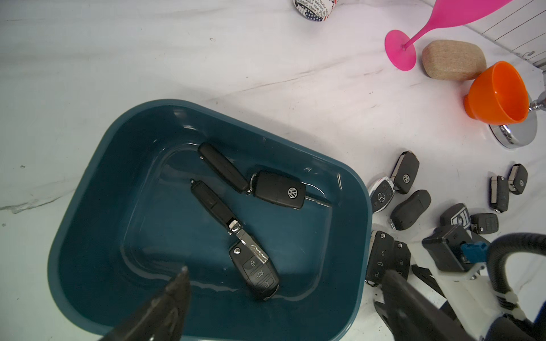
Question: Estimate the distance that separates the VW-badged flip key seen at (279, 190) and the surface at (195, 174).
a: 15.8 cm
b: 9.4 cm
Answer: b: 9.4 cm

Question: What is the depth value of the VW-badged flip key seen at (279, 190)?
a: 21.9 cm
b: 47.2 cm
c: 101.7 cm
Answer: a: 21.9 cm

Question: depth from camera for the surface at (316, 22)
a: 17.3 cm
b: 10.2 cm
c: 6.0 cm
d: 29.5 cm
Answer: d: 29.5 cm

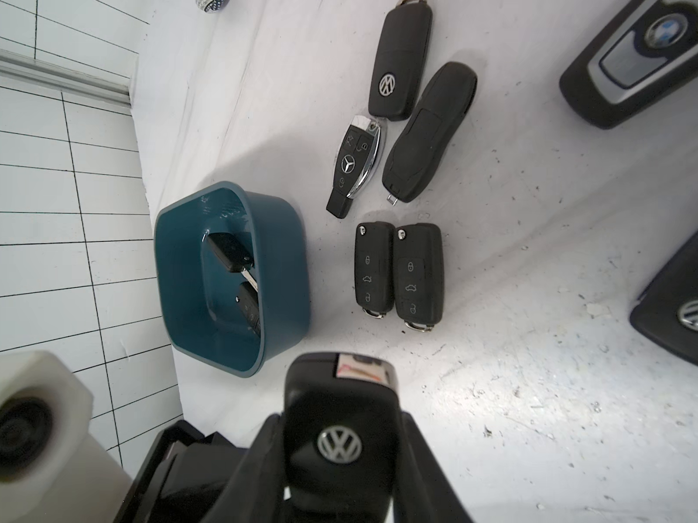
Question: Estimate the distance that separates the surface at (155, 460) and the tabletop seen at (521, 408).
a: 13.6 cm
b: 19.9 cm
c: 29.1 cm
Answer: b: 19.9 cm

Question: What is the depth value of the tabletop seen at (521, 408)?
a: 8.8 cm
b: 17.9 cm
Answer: b: 17.9 cm

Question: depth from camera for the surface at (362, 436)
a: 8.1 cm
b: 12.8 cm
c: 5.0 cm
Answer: a: 8.1 cm

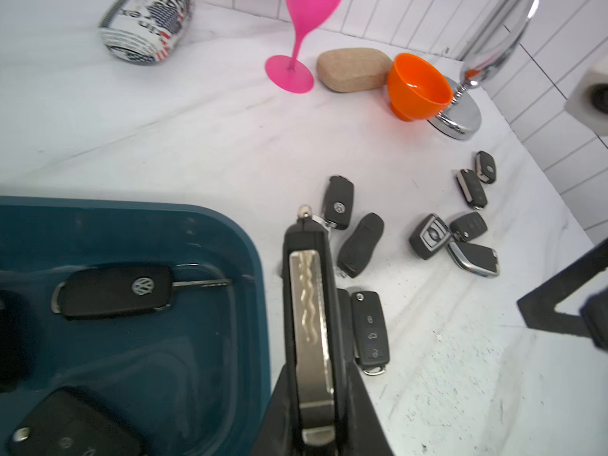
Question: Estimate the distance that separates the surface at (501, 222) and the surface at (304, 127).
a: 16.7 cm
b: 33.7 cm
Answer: b: 33.7 cm

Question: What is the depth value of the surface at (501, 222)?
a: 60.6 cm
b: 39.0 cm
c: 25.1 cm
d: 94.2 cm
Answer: b: 39.0 cm

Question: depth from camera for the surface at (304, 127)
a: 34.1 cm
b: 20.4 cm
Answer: a: 34.1 cm

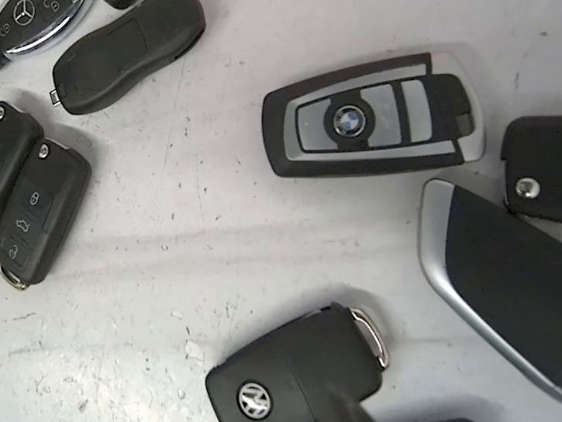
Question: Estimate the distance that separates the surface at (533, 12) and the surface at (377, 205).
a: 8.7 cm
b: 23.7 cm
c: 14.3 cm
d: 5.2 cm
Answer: a: 8.7 cm

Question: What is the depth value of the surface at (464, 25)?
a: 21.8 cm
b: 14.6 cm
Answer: a: 21.8 cm

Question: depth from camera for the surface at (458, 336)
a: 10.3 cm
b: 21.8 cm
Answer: b: 21.8 cm

